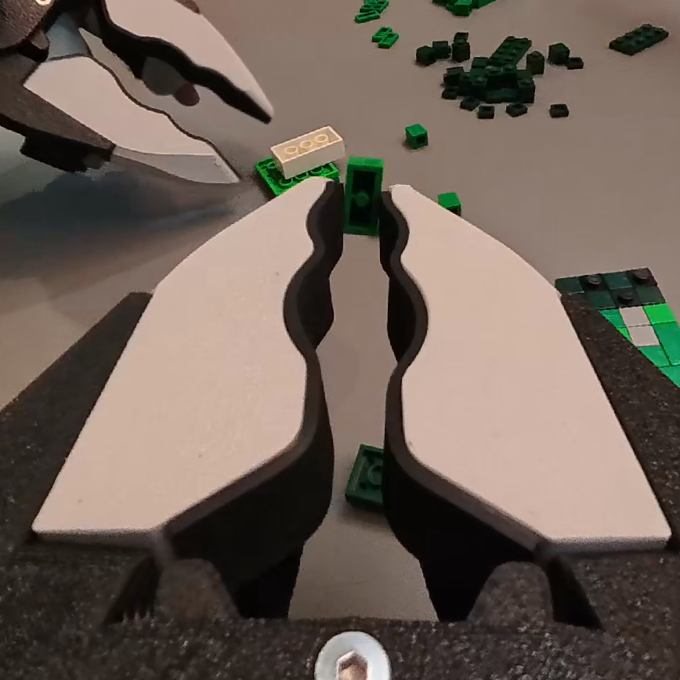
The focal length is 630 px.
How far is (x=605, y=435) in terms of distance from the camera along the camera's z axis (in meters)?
0.076

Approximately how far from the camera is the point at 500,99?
1.041 ft

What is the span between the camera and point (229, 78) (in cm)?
27.0

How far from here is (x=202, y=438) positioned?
0.076 meters

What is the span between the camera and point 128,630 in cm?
5.7

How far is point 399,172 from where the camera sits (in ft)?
0.964

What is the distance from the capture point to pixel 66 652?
56 mm

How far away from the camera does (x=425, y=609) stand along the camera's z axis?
0.176 metres

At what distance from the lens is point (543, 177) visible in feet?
0.907
